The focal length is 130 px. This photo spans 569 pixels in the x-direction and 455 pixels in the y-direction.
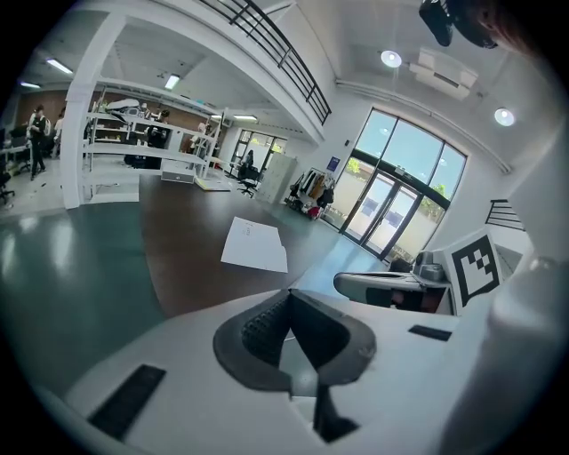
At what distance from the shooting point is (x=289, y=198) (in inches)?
187.07

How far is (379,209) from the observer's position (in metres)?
3.752

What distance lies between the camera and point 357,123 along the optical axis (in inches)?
138.66

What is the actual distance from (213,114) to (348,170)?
4068 mm

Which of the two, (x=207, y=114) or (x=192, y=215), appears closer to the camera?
(x=192, y=215)

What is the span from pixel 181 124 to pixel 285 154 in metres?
4.217

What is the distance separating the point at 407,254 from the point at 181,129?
6.155 m

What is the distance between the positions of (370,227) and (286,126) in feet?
15.323

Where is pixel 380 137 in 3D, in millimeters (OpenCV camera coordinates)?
(3090, -2864, 3356)

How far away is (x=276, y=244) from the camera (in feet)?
2.216

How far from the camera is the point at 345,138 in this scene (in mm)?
3793

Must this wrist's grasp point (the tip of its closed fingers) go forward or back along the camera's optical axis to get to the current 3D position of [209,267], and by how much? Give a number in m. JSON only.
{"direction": "forward", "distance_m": 0.282}

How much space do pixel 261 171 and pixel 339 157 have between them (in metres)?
3.229

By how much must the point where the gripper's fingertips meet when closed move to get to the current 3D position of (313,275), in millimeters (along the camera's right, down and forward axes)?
(426, 754, 1910)

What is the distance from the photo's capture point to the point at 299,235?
903 millimetres

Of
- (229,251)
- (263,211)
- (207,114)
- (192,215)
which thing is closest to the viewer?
(229,251)

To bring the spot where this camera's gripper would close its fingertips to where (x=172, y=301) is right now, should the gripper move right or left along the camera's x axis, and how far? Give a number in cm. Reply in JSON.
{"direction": "left", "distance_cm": 29.2}

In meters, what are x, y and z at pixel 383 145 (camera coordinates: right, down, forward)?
(3.136, -2.569, 3.366)

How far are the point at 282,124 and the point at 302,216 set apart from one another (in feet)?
11.575

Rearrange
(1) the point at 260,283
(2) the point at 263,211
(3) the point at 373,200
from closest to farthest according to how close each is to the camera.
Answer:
(1) the point at 260,283, (2) the point at 263,211, (3) the point at 373,200

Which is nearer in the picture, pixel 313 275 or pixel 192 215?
pixel 192 215

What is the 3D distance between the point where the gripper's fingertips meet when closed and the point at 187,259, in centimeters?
42.7

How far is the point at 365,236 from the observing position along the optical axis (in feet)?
13.154

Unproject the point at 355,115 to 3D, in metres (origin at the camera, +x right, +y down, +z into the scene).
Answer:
(2.348, -3.712, 3.500)

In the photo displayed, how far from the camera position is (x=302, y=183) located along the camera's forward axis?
4.228 metres

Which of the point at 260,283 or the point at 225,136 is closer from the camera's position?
the point at 260,283

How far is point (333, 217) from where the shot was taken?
4479mm
